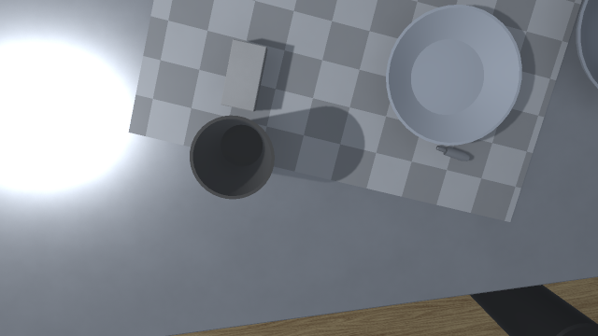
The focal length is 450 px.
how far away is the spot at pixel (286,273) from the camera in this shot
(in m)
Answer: 0.538 m
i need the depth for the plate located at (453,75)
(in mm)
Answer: 504 mm
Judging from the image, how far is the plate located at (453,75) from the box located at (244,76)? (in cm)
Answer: 23.3 cm
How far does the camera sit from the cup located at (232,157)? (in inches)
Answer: 20.0 in
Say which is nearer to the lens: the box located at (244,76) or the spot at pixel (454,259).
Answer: the box located at (244,76)
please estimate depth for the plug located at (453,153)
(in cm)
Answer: 51.2 cm
